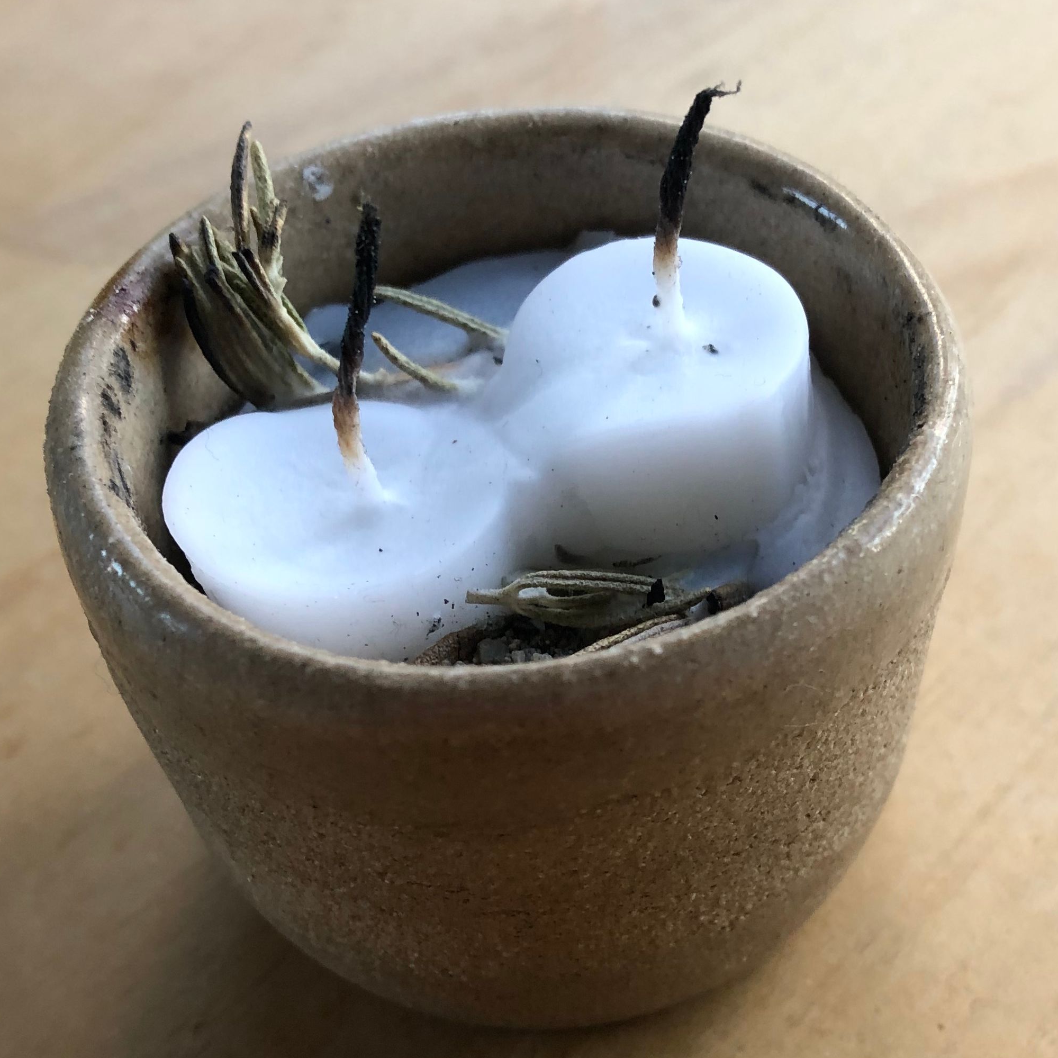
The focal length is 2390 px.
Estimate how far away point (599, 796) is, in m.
0.200
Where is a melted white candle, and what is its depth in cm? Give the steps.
Pixel: (536, 456)
Opposite edges: (180, 546), (825, 383)
Apparent size = √((825 − 180)² + (546 − 383)²) = 665 px
Real size ≈ 6.3 cm
Distance = focal length × real size / apparent size = 2390 × 6.3 / 665 = 22.6 cm
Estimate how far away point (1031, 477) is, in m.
0.305
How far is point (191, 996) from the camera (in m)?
0.258
